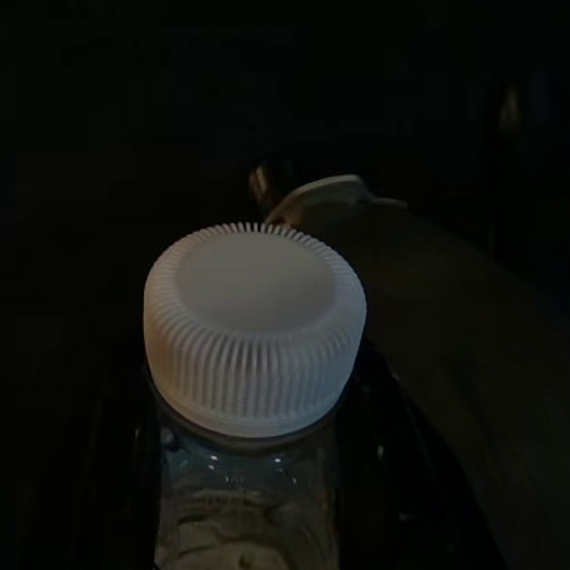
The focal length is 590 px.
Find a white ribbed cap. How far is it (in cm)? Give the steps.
Pixel: (255, 308)
Opposite edges: (144, 330), (362, 330)
Size in the image = 362 − 144 = 218 px
Real size ≈ 2.8 cm
Distance from the camera = focal length × real size / size in the image = 590 × 2.8 / 218 = 7.6 cm
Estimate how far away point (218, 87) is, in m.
0.54
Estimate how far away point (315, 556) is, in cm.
8.1
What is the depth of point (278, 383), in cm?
7.0
